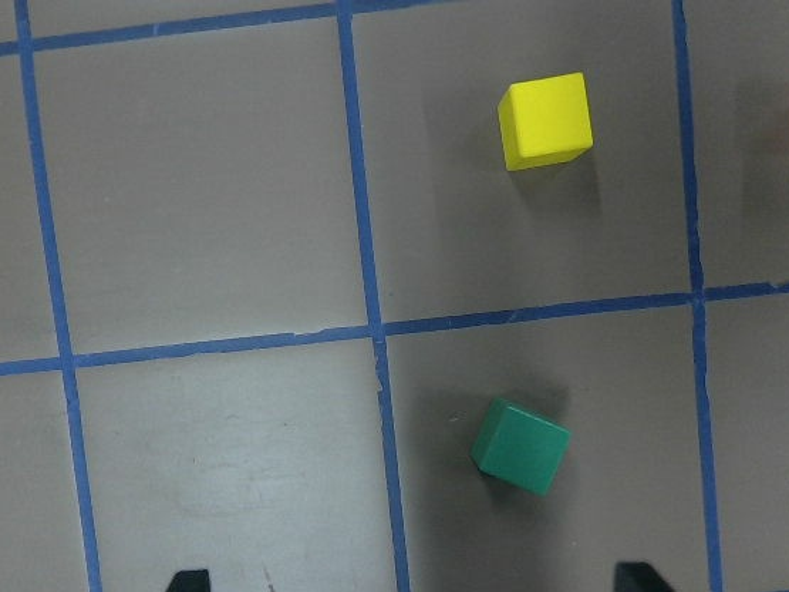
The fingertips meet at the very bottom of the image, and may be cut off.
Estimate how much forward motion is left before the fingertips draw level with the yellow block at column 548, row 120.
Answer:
About 0.307 metres.
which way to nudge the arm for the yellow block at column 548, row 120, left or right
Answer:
Right.
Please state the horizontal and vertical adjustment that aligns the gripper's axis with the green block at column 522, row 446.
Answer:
0.101 metres to the right, 0.047 metres down.
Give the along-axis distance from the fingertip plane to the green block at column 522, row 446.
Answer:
About 0.297 metres.
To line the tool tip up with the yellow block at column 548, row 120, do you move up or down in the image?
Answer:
Up.
